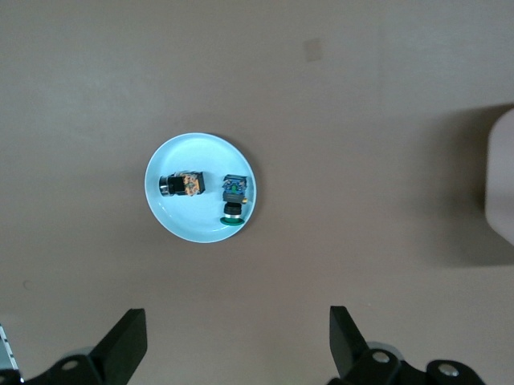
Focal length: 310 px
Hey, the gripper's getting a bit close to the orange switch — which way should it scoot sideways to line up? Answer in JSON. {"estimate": "left"}
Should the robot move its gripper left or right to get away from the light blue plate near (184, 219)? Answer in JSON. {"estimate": "right"}
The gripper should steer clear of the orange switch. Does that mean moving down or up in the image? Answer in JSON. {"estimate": "down"}
